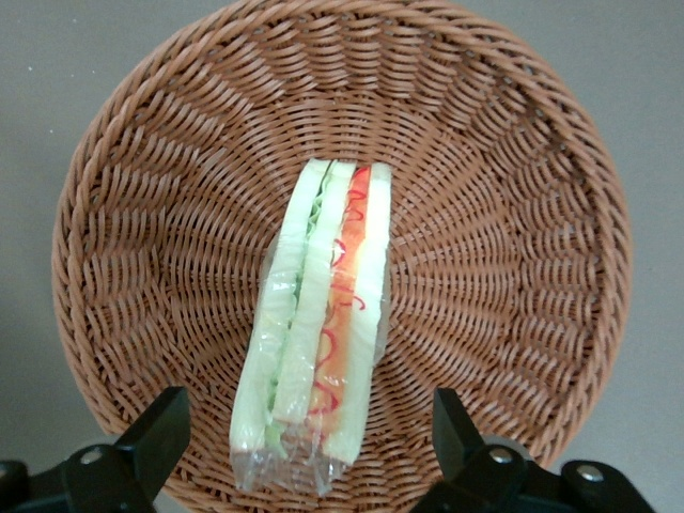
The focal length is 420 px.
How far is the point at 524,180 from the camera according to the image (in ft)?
0.765

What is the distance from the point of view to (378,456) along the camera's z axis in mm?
259

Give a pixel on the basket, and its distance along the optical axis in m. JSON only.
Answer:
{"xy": [513, 171], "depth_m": 0.236}

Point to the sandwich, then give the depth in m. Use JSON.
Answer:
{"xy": [316, 331], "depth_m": 0.162}

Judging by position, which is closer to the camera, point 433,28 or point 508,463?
point 508,463

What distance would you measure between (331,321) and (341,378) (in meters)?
0.024

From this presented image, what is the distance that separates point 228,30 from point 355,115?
0.259 feet

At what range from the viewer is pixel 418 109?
0.786 feet

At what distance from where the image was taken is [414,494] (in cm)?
23.7

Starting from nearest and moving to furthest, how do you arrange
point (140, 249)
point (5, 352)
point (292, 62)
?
point (292, 62) → point (140, 249) → point (5, 352)

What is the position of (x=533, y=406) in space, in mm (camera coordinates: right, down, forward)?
(107, 82, 233)

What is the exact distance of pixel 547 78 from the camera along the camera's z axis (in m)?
0.196

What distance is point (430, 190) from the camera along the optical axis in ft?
0.791

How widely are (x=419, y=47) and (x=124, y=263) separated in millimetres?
194

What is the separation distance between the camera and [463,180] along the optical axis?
241 millimetres

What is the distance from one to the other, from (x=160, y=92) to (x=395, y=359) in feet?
0.646

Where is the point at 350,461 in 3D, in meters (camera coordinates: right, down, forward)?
(0.002, 0.071, 0.146)

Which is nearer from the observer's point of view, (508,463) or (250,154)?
(508,463)

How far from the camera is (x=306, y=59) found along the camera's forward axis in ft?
0.714
